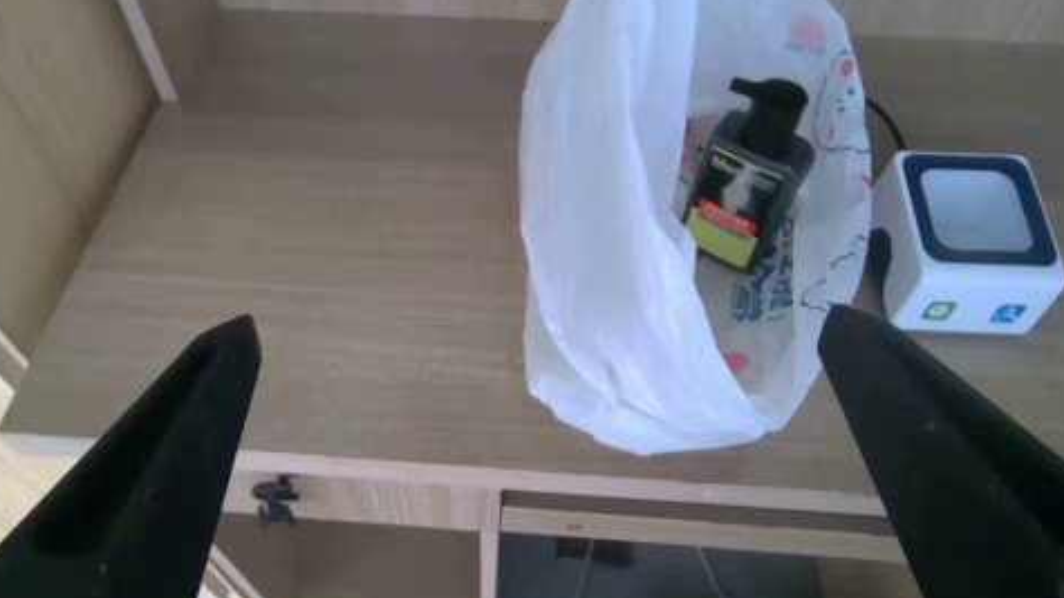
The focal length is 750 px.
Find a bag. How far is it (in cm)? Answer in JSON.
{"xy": [670, 341], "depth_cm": 35.1}
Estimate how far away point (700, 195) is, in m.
0.506
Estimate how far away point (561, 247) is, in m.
0.412
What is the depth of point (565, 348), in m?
0.427
